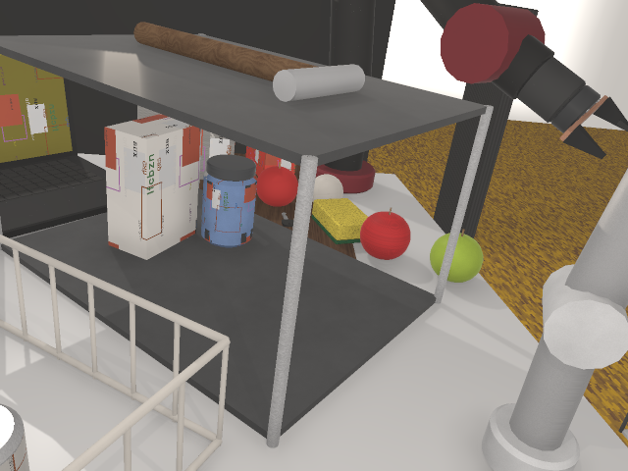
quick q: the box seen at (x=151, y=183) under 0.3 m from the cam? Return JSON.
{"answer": false}
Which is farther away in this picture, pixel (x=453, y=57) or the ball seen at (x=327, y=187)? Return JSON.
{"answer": "ball seen at (x=327, y=187)"}
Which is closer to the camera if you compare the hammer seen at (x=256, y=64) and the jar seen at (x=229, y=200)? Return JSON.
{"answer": "hammer"}
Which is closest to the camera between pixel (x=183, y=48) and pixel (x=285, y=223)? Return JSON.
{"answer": "pixel (x=183, y=48)"}
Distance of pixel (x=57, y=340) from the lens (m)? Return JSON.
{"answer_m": 0.508}
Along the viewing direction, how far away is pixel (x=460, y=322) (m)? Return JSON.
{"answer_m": 0.665}
